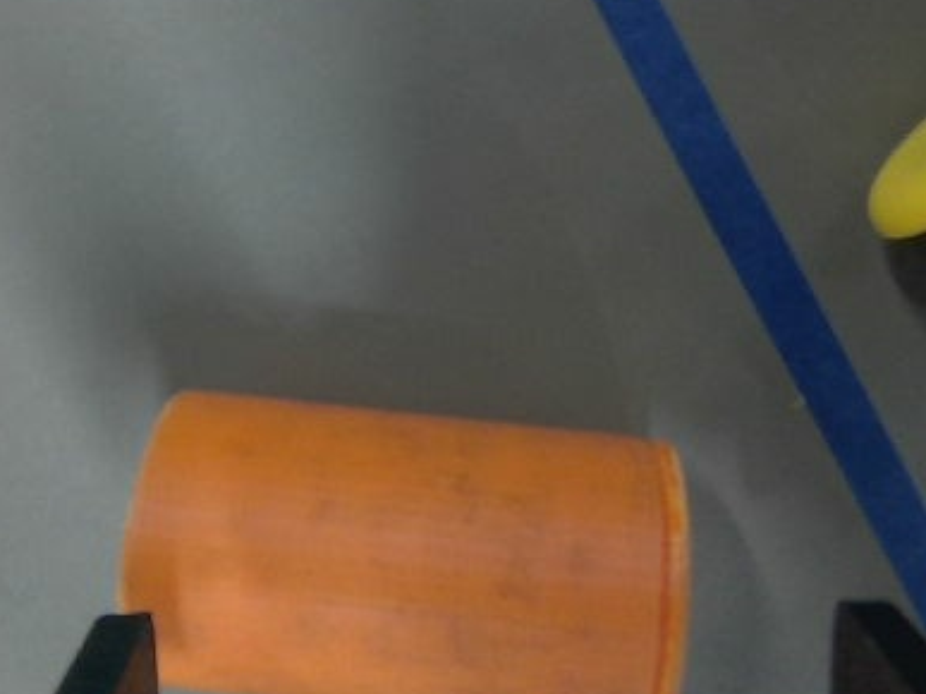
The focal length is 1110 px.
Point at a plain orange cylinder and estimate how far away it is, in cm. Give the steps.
Pixel: (479, 573)
Endpoints: (127, 535), (688, 594)
Size in pixels = √((688 − 127)² + (594 − 535)²) = 564 px
True size ≈ 8.1 cm
Depth = focal length × true size ÷ size in pixels = 1110 × 8.1 ÷ 564 = 15.9 cm
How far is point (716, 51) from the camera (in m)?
0.190
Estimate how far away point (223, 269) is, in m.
0.199
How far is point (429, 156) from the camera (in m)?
0.195
